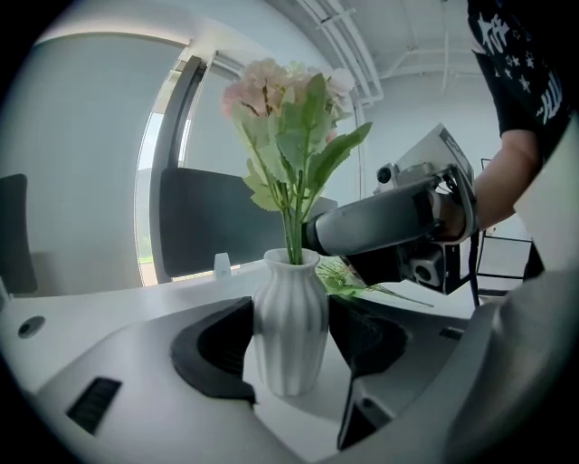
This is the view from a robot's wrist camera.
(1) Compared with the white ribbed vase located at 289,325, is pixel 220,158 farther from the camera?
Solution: yep
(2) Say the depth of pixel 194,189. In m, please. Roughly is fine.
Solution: Depth: 0.26 m.
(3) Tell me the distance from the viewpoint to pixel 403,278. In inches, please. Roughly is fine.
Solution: Around 5 in.
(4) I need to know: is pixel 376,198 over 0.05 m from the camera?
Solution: yep
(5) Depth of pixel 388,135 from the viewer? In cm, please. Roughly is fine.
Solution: I'd say 151 cm.
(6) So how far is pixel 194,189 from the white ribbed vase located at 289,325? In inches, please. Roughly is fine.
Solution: The distance is about 12 in.
